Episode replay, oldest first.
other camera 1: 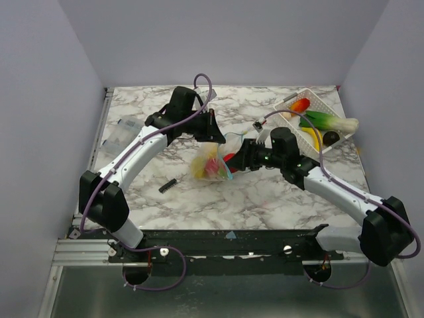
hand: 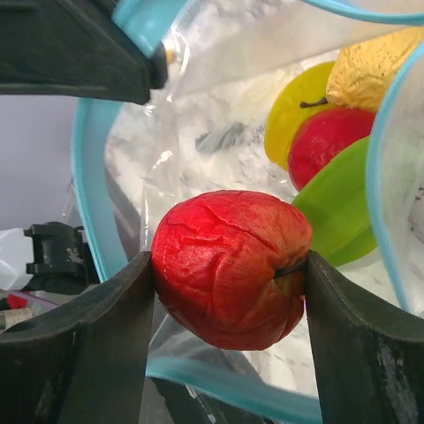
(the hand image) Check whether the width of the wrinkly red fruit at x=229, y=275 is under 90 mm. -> yes
